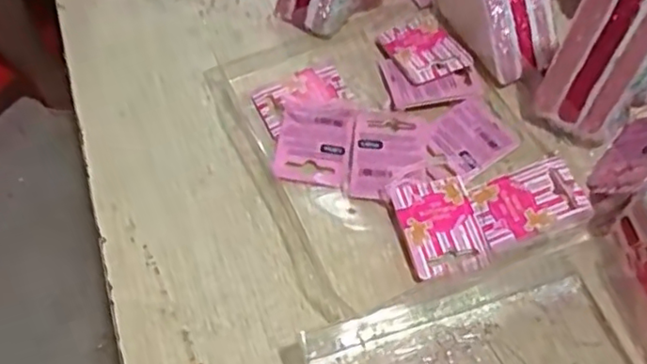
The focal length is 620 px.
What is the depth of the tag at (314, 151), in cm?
38.4
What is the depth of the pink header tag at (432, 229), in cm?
35.5
